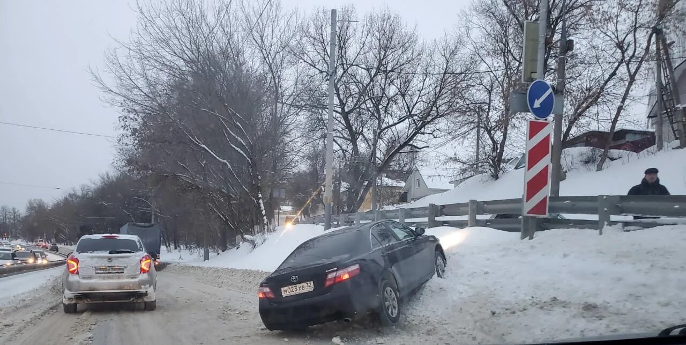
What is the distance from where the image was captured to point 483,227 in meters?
11.2

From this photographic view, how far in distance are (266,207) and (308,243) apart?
814 inches

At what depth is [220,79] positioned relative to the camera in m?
26.0

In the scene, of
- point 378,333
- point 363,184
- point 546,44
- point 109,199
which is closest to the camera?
point 378,333

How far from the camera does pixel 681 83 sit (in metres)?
31.3

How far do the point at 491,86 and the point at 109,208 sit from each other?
59641 millimetres

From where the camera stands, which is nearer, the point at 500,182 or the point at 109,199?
the point at 500,182

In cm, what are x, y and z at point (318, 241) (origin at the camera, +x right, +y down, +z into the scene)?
(-38, 108, 829)

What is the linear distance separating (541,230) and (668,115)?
2400cm

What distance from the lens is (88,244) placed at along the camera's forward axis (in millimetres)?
10656

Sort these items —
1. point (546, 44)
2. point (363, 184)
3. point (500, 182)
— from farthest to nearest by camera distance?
1. point (363, 184)
2. point (500, 182)
3. point (546, 44)

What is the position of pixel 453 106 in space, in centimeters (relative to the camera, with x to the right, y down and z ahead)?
(649, -387, 3122)

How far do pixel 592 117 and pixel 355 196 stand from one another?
17.2 metres

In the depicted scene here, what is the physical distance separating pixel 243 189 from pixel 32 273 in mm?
10316

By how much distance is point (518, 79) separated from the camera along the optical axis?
25.3 m

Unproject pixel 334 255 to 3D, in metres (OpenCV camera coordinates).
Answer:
(-0.13, 1.17, 7.53)

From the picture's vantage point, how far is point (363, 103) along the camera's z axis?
33.9 meters

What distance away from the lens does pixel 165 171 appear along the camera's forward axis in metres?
29.4

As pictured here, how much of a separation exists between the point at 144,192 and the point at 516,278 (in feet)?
134

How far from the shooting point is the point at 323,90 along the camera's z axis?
31.1 meters

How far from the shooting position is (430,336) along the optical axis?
264 inches

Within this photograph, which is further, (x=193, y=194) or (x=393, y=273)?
(x=193, y=194)

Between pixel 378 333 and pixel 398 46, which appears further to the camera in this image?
pixel 398 46
